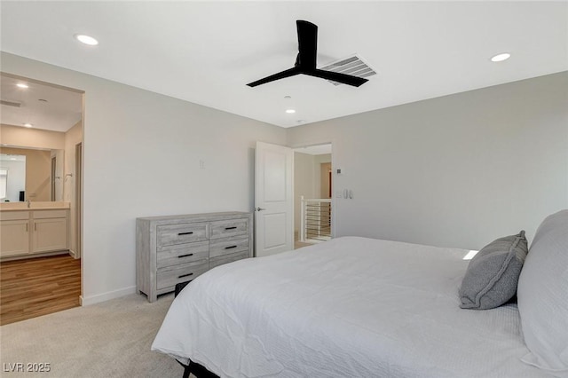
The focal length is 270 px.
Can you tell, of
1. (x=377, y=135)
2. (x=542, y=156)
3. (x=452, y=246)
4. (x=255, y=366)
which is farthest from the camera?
(x=377, y=135)

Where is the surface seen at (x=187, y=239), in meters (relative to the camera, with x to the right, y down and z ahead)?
(-1.12, 0.58, 3.12)

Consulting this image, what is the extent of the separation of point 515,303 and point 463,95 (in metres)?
2.88

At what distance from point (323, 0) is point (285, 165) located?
3.32 meters

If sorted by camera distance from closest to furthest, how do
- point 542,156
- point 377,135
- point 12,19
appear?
point 12,19 → point 542,156 → point 377,135

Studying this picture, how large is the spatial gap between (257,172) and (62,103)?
9.61ft

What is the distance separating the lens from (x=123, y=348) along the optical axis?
1.99m

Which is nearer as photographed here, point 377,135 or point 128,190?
point 128,190

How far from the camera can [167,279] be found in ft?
9.69

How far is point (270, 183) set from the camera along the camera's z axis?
464 centimetres

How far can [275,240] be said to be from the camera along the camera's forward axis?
4723 millimetres

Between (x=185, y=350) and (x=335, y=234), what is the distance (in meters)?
3.20

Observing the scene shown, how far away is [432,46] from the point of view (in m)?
2.23

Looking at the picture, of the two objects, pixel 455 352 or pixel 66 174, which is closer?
pixel 455 352

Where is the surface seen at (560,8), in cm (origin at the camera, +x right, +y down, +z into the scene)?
(182, -119, 176)

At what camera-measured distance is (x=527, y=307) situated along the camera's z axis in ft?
2.99

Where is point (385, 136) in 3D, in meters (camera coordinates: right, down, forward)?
(1.46, -0.76, 3.84)

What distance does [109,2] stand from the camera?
1732mm

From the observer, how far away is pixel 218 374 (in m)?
1.27

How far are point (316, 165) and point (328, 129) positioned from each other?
4350 millimetres

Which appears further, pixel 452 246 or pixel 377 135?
pixel 377 135

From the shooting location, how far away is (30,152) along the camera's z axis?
17.2ft

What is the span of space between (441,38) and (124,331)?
138 inches
